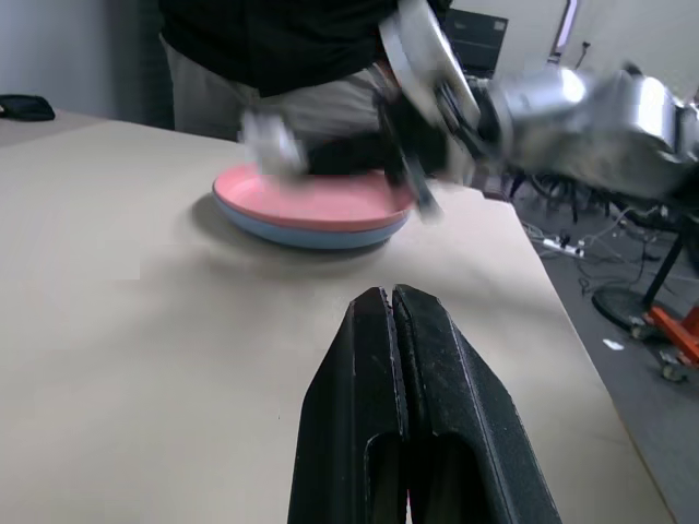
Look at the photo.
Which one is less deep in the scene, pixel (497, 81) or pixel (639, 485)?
Pixel (639, 485).
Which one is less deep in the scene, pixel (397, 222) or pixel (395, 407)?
Pixel (395, 407).
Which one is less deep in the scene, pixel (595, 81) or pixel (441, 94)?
Pixel (441, 94).
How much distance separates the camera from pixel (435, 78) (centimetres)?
~22.6cm.
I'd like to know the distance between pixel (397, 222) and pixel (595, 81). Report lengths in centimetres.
~17.4cm.
